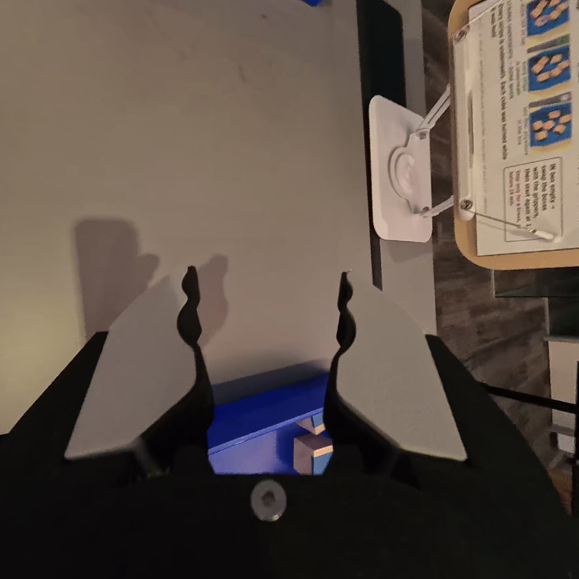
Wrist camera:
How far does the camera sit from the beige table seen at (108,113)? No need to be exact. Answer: around 258 mm
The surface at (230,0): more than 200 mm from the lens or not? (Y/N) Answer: Y
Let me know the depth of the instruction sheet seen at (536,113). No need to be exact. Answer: around 333 mm
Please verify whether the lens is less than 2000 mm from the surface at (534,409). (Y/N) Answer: N
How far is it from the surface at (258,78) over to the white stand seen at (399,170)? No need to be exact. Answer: around 265 mm
